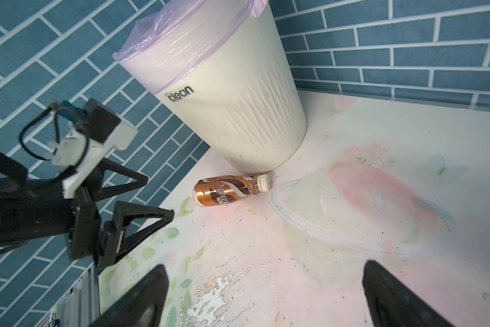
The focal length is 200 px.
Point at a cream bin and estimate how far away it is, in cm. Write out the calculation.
Pixel: (244, 103)
Opposite edges: (183, 122), (274, 21)
Span in the image = √((274 - 183)² + (122 - 21)²) = 136 px
Physical span ≈ 21.8 cm
Depth = focal length · physical span / span in the image = 200 · 21.8 / 136 = 32.1 cm
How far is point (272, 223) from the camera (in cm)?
37.1
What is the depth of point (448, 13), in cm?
27.5
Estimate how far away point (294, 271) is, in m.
0.306
